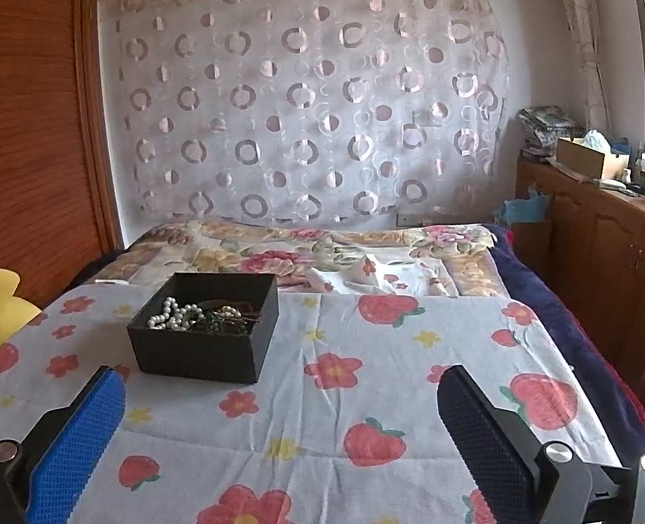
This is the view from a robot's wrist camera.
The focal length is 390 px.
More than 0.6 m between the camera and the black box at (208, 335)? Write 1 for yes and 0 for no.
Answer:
0
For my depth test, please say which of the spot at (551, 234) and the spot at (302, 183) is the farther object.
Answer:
the spot at (302, 183)
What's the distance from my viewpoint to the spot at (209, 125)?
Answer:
2.05 m
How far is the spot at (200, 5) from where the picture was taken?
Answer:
1.77 m
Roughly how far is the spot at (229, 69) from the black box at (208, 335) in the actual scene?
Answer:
2.00 m
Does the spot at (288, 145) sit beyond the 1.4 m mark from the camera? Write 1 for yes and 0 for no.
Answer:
1
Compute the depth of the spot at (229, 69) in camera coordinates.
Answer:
1.92 m
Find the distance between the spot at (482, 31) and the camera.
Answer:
1.77 m
